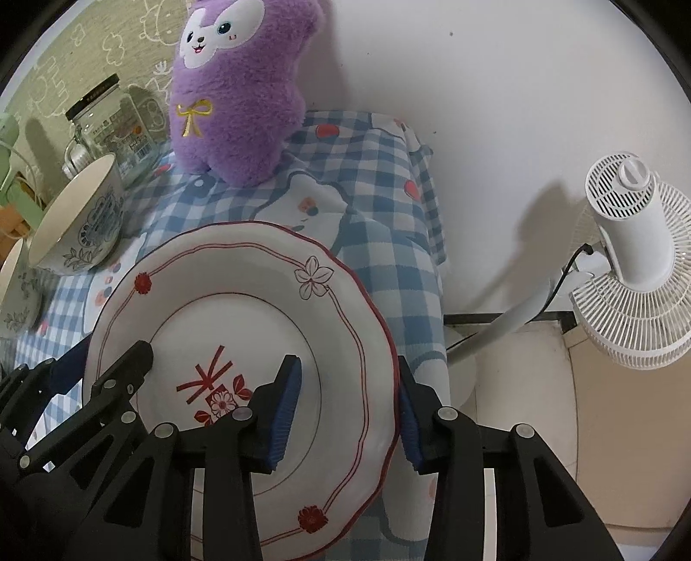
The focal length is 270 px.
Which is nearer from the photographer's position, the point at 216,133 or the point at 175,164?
the point at 216,133

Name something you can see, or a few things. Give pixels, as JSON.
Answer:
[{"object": "standing fan", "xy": [635, 259]}]

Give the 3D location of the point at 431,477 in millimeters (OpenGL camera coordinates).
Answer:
(42, -88, -102)

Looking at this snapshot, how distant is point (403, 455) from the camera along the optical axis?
0.353 ft

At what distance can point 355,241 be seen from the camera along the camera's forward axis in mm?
153

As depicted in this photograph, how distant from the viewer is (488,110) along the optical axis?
0.225 metres

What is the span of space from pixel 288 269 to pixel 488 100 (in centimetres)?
30.3

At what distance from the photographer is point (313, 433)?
109 mm

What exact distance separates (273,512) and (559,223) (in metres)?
0.590

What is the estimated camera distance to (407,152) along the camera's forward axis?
221mm

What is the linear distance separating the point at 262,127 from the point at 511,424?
3.391 feet

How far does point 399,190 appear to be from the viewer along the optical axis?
185 millimetres

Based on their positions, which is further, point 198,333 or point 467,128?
point 467,128

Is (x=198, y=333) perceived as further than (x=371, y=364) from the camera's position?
Yes

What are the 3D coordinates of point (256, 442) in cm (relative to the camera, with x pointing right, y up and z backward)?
(-2.5, -4.3, -6.6)

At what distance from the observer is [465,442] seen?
61 mm

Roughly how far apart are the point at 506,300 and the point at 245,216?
78.1cm

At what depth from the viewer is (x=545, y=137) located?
9.21 inches
